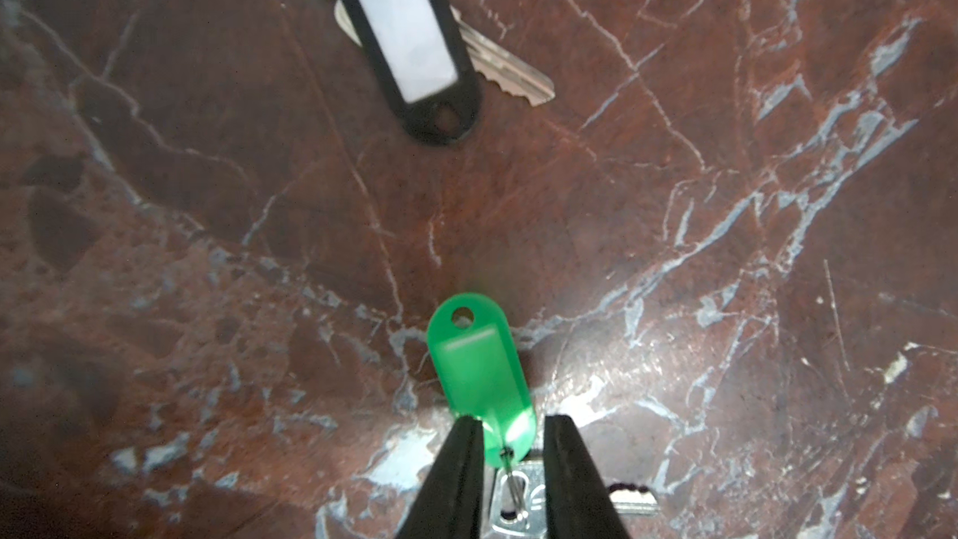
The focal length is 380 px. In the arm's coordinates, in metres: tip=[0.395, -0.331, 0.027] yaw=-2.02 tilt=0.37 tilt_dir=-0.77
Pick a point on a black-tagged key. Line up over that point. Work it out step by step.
Black-tagged key: at (407, 23)
Where the gripper would land: (509, 409)
Error right in the image: about -0.024 m
Error up in the image: about 0.093 m
Image right, in the arm's axes = (cos(yaw), sin(yaw)) = (cos(-2.02), sin(-2.02)) = (-0.434, -0.901)
Image up, in the arm's axes = (-sin(yaw), cos(yaw)) = (0.901, -0.434)
Move = error right * image right + error up * image up = -0.024 * (-0.434, -0.901) + 0.093 * (0.901, -0.434) = (0.094, -0.019) m
New position = tip + move = (0.395, -0.331) + (0.094, -0.019) = (0.489, -0.350) m
Distance to move = sqrt(0.094^2 + (-0.019)^2) = 0.096 m
Lined up before moving (within 0.02 m)? 0.096 >= 0.02, so no
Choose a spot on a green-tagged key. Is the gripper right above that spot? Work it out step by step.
Green-tagged key: at (477, 364)
Where the gripper would land: (509, 409)
Error right in the image: about -0.008 m
Error up in the image: about 0.013 m
Image right, in the arm's axes = (cos(yaw), sin(yaw)) = (cos(-2.02), sin(-2.02)) = (-0.434, -0.901)
Image up, in the arm's axes = (-sin(yaw), cos(yaw)) = (0.901, -0.434)
Move = error right * image right + error up * image up = -0.008 * (-0.434, -0.901) + 0.013 * (0.901, -0.434) = (0.015, 0.002) m
New position = tip + move = (0.395, -0.331) + (0.015, 0.002) = (0.410, -0.329) m
Distance to move = sqrt(0.015^2 + 0.002^2) = 0.015 m
Lined up (within 0.02 m)? 0.015 < 0.02, so yes
